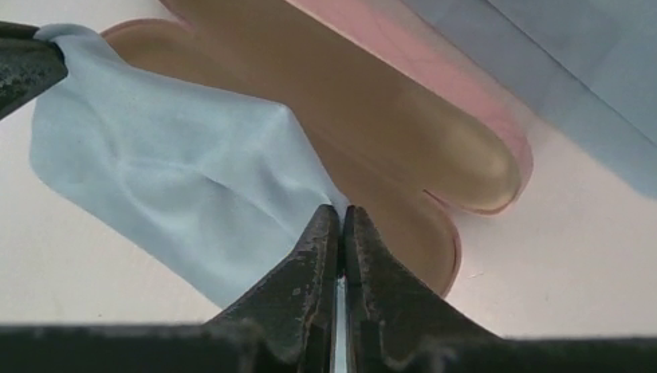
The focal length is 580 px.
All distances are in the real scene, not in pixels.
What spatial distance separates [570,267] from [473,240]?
0.033m

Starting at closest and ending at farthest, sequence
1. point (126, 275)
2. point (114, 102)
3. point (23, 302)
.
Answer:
1. point (114, 102)
2. point (126, 275)
3. point (23, 302)

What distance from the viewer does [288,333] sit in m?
0.075

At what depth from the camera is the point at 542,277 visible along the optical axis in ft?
0.652

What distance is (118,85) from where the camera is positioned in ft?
0.560

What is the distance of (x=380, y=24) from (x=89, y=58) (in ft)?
0.280

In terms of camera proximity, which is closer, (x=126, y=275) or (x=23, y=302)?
(x=126, y=275)

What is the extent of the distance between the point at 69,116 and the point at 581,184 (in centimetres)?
16.9

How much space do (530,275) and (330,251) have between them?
11.5 centimetres

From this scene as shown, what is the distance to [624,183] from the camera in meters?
0.183

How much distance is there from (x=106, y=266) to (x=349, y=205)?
0.178m

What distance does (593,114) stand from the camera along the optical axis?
0.597 feet

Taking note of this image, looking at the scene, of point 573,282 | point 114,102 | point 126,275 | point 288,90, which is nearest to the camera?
point 114,102

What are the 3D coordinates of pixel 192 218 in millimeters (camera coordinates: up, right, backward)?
(-10, -42, -182)

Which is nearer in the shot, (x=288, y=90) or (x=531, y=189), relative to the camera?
(x=531, y=189)

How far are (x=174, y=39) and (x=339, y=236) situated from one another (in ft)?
0.470

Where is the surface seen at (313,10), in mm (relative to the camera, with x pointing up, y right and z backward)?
(49, -4, -157)

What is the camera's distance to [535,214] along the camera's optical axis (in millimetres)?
196

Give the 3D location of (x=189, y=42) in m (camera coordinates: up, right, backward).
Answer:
(0.058, -0.055, -0.229)

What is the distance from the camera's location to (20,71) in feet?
0.528

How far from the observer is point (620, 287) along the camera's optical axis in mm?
189

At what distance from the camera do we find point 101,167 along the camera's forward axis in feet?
0.634
